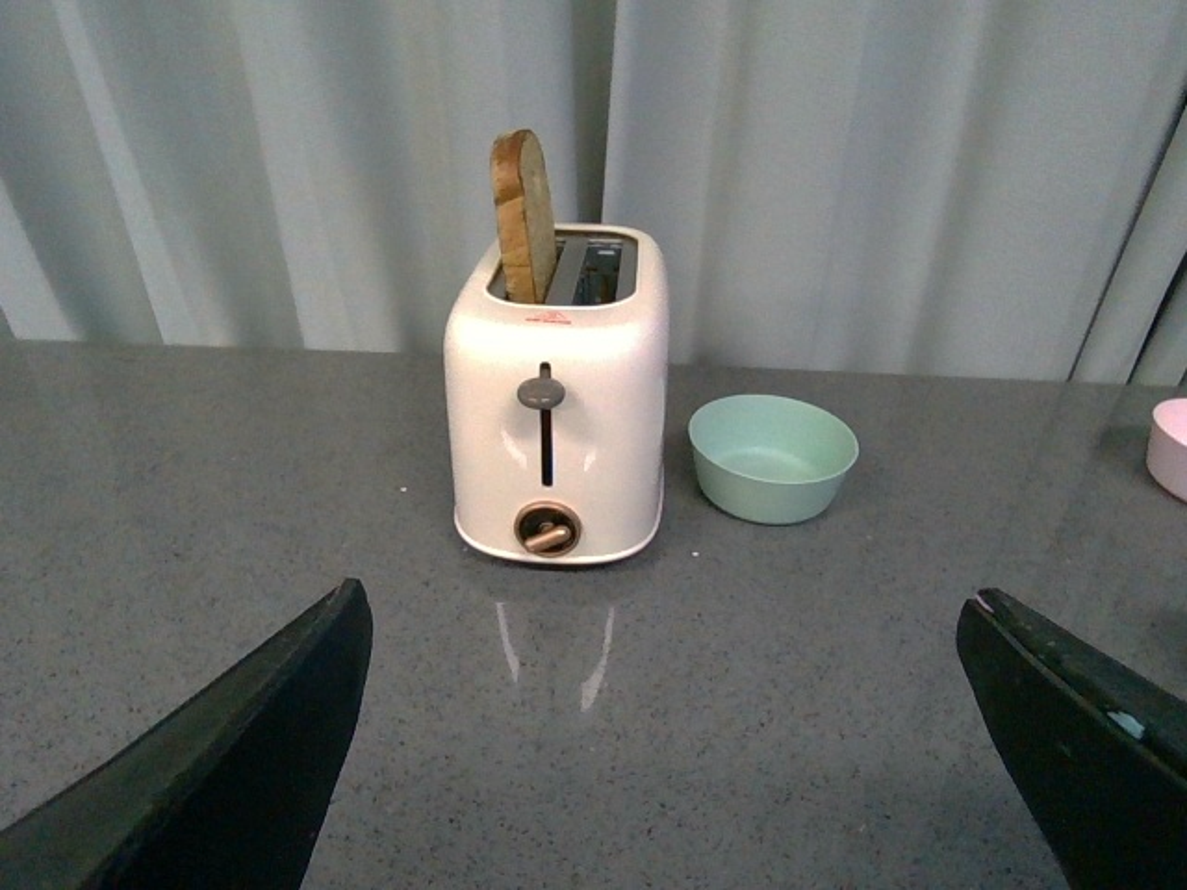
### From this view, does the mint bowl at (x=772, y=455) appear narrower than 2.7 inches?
No

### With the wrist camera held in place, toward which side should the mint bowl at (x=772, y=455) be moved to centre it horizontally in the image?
left

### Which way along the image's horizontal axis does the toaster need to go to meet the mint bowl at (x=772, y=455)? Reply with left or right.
right

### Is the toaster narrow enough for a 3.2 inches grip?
No

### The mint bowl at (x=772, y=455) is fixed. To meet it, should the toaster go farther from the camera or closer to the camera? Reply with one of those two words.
farther

